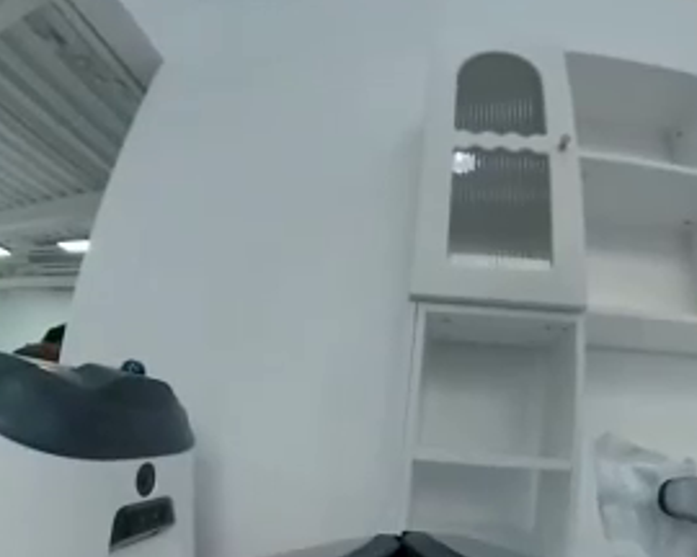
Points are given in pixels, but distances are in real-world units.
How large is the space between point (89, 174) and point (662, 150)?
11.826 ft

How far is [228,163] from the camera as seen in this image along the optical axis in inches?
47.61

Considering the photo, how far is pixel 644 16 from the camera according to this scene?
3.537 ft

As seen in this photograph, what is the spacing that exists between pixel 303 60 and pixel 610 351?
4.307 ft

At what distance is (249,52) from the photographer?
1408 mm

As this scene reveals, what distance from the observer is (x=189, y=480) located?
26.67 inches

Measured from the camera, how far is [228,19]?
155.5cm

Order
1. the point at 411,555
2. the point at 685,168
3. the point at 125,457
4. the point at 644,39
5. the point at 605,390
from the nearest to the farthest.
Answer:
the point at 411,555 < the point at 125,457 < the point at 685,168 < the point at 605,390 < the point at 644,39

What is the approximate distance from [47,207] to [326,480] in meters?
4.035

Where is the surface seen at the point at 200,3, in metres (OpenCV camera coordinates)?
(-0.735, -1.332, 1.699)

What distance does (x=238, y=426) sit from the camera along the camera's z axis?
90.1cm

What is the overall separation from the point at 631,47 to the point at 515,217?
3.319 ft

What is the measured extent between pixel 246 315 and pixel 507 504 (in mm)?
769

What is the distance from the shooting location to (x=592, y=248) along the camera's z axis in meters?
0.835

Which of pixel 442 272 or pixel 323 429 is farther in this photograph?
pixel 323 429

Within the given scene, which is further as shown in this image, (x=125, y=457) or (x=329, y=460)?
(x=329, y=460)

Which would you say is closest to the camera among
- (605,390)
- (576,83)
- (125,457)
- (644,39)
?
(125,457)

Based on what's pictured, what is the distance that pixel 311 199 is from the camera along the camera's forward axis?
107.4 cm

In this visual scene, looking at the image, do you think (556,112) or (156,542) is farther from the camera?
(556,112)

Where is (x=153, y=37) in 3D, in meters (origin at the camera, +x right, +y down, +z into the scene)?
(-0.827, -1.020, 1.482)

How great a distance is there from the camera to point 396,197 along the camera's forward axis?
100.7 cm

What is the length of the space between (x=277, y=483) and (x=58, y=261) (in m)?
4.531

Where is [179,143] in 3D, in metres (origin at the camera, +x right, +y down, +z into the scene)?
(-0.588, -0.476, 1.316)
